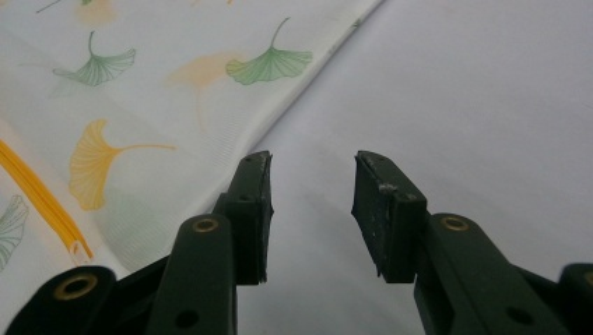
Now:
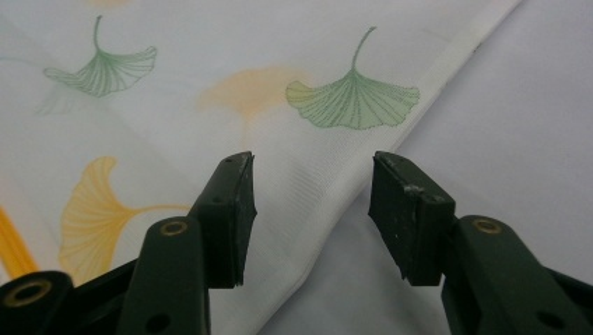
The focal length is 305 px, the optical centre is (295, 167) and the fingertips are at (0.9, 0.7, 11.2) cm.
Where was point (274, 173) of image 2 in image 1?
[214, 122]
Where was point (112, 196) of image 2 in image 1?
[104, 142]
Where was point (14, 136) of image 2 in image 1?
[33, 116]
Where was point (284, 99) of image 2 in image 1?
[225, 72]
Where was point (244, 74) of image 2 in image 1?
[197, 60]
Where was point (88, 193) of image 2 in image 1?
[88, 143]
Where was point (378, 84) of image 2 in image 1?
[285, 52]
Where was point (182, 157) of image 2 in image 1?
[154, 118]
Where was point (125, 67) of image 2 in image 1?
[112, 65]
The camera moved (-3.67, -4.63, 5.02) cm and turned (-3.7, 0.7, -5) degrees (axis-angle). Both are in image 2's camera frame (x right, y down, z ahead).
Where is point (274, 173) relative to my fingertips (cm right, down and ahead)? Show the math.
Same point in image 1: (214, 122)
Lens distortion: small
Corrected for the turn = (214, 122) rotated by (3.7, -0.7, 5) degrees = (214, 94)
Parallax in y = 94 - 173 = -79 px
Pixels from centre = 94 - 167 = -73 px
Depth = (focal length * move down - pixels from centre * move ahead) / parallax = (305 * (-4.63) - (-73) * 5.02) / (-79) = (-1412.15 - (-366.46)) / (-79) = -1045.69 / (-79) = 13.2 cm
Right of the camera = (x - centre x) * depth / focal length = (274 - 295) * 13.2 / 305 = -0.9 cm
Down from the camera = (y - centre y) * depth / focal length = (173 - 167) * 13.2 / 305 = 0.3 cm
From the fingertips = (right, down, depth) - fingertips = (-0.9, 0.3, 13.2) - (0.9, 0.7, 11.2) = (-1.8, -0.4, 2.0) cm
Between the fingers? no
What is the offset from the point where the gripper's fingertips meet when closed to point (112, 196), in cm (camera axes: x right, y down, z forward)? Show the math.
Same point in image 1: (104, 142)
Lens distortion: small
Corrected for the turn = (104, 142) rotated by (3.7, -0.7, 5) degrees = (101, 105)
Parallax in y = 105 - 196 = -91 px
Pixels from centre = 105 - 167 = -62 px
Depth = (focal length * move down - pixels from centre * move ahead) / parallax = (305 * (-4.63) - (-62) * 5.02) / (-91) = (-1412.15 - (-311.24)) / (-91) = -1100.91 / (-91) = 12.1 cm
Right of the camera = (x - centre x) * depth / focal length = (112 - 295) * 12.1 / 305 = -7.3 cm
Down from the camera = (y - centre y) * depth / focal length = (196 - 167) * 12.1 / 305 = 1.2 cm
From the fingertips = (right, down, depth) - fingertips = (-7.3, 1.2, 12.1) - (0.9, 0.7, 11.2) = (-8.2, 0.5, 0.9) cm
Between the fingers? no
